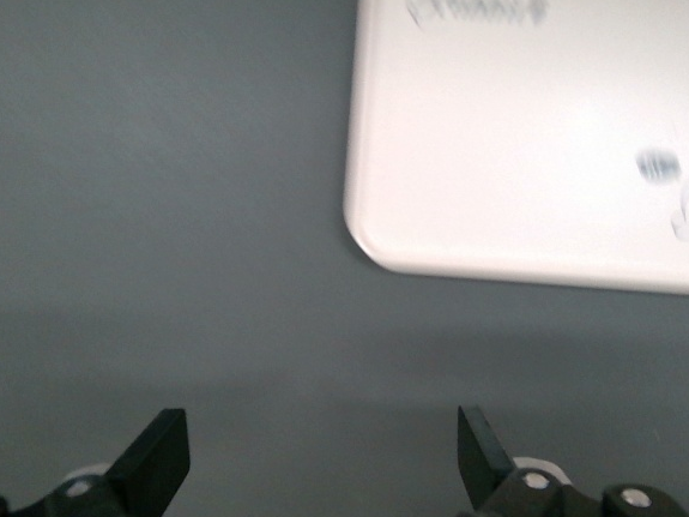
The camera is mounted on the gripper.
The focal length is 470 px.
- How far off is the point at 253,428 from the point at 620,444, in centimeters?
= 25.2
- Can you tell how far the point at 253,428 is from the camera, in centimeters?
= 32.1
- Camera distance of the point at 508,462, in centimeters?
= 11.6
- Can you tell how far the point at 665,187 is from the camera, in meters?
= 0.294
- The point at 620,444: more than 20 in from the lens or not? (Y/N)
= N
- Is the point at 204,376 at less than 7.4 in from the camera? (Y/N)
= N
